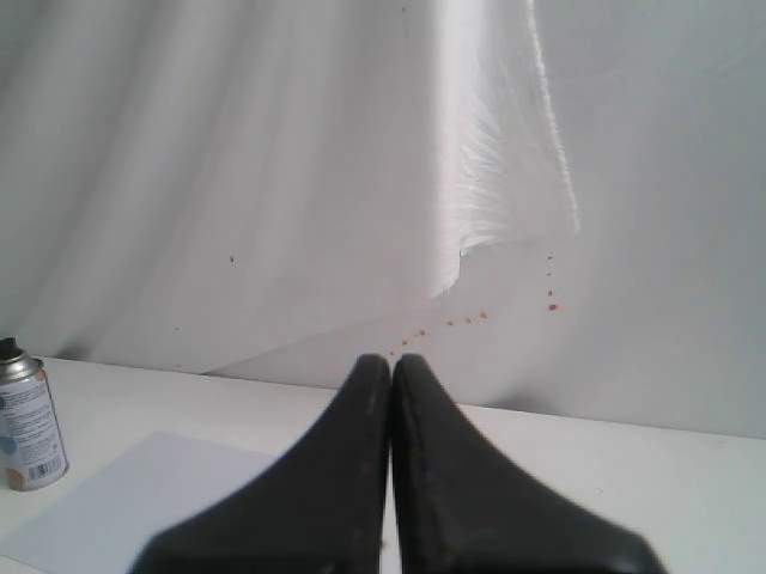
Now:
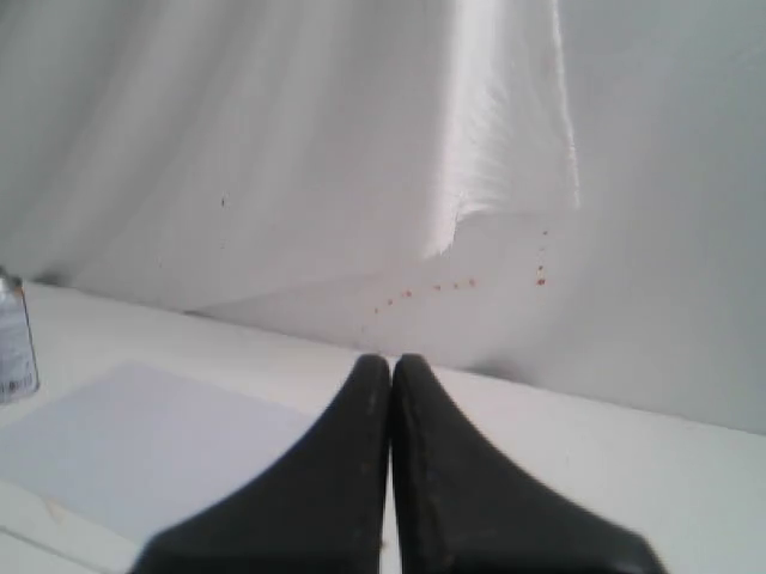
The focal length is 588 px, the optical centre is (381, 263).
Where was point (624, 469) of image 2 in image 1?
[661, 491]
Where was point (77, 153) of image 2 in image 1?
[85, 229]
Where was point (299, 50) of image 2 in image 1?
[289, 108]
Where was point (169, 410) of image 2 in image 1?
[194, 477]
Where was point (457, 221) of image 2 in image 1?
[461, 255]
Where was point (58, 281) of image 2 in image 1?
[77, 356]
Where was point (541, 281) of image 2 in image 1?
[552, 306]
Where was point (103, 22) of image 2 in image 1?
[99, 102]
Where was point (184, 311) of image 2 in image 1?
[202, 372]
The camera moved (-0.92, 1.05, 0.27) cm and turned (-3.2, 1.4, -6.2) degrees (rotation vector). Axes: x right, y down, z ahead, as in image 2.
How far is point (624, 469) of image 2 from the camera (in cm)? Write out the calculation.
In image 1: (661, 491)
Lens distortion: small
Corrected for the turn = (661, 491) rotated by (3.2, -1.4, 6.2) degrees = (614, 479)
Disparity in x = 614 - 624 = -10 px
Pixels from centre = 614 - 381 = 233 px
Depth = (focal length × move right - pixels from centre × move ahead) / disparity = (588 × (-0.92) - 233 × 0.27) / (-10) = (-540.96 - 62.91) / (-10) = -603.87 / (-10) = 60.4 cm
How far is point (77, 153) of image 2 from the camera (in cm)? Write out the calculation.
In image 1: (85, 229)
Lens distortion: small
Corrected for the turn = (85, 229) rotated by (3.2, -1.4, 6.2) degrees = (72, 162)
Disparity in y = 162 - 153 = 9 px, too small to triangulate
Estimated depth ≈ 82.8 cm
